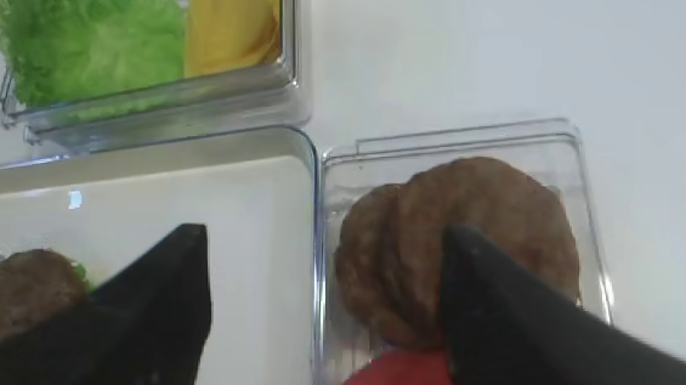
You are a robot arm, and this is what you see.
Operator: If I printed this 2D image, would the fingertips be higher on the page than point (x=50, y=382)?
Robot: yes
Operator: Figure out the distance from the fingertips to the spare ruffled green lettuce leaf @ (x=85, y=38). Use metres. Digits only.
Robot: 0.369
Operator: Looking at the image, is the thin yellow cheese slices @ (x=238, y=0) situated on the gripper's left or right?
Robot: left
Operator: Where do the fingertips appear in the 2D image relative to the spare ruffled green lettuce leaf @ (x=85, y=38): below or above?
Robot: below
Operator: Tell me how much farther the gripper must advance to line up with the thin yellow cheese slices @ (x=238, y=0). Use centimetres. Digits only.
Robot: 30.6
